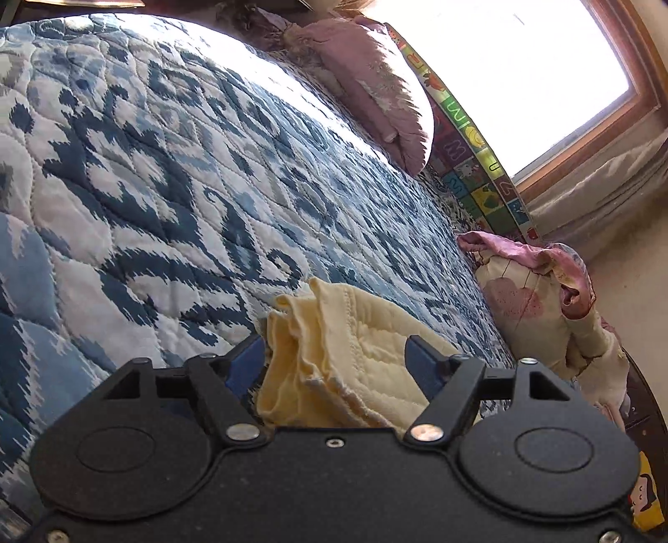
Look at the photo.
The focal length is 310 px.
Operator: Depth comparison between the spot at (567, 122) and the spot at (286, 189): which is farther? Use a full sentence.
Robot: Of the spot at (567, 122) and the spot at (286, 189), the one farther from the camera is the spot at (567, 122).
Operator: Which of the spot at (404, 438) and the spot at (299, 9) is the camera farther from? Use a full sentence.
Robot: Between the spot at (404, 438) and the spot at (299, 9), the more distant from the lens is the spot at (299, 9).
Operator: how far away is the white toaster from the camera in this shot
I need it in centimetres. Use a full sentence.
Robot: I don't see the white toaster anywhere in the frame.
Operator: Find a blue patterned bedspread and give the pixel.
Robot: (167, 188)
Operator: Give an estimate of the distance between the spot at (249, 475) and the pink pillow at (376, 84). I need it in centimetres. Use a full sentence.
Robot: The distance from the spot at (249, 475) to the pink pillow at (376, 84) is 110.3 centimeters.
